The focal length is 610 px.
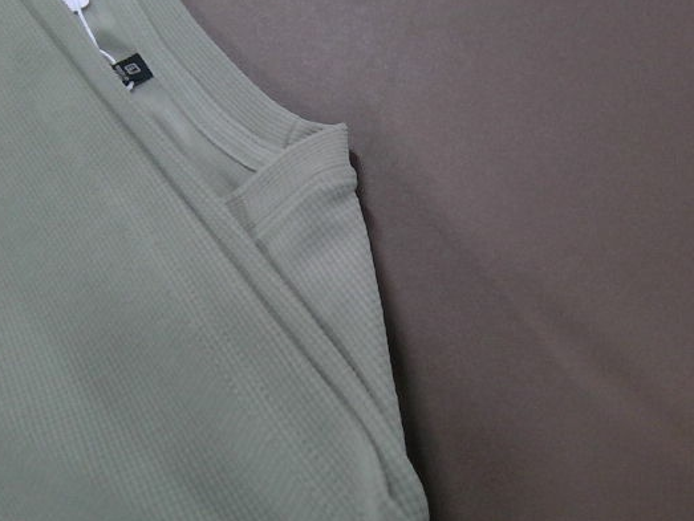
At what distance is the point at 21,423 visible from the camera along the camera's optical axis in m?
0.209

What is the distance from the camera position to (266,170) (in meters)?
0.215

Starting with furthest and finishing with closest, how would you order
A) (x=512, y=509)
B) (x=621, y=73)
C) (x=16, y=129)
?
(x=16, y=129) → (x=621, y=73) → (x=512, y=509)

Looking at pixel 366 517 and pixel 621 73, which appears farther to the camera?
pixel 621 73

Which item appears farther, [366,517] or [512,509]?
[512,509]

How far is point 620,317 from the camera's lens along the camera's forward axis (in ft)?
0.623

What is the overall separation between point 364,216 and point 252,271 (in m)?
0.043

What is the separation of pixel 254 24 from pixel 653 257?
167 mm

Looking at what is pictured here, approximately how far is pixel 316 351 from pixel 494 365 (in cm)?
5.7

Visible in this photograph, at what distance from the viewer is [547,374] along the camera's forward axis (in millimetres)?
191

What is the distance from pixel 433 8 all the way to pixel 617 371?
14.1cm

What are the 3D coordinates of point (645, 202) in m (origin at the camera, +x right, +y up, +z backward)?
(0.095, 0.019, -0.196)

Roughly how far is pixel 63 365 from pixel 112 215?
0.182 ft

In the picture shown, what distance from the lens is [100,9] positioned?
253 millimetres

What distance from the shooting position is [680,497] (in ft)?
0.580

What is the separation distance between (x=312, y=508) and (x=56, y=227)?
0.143 meters

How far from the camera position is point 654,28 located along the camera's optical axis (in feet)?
0.678

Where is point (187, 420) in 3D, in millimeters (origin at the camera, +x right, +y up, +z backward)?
(-49, -49, -188)

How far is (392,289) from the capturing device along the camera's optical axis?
20.6 centimetres

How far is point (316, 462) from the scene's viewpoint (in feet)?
0.555

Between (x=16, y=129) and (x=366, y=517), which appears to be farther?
(x=16, y=129)

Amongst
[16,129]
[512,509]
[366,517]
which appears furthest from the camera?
[16,129]

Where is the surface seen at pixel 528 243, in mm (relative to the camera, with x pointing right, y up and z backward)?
(59, 6, -200)
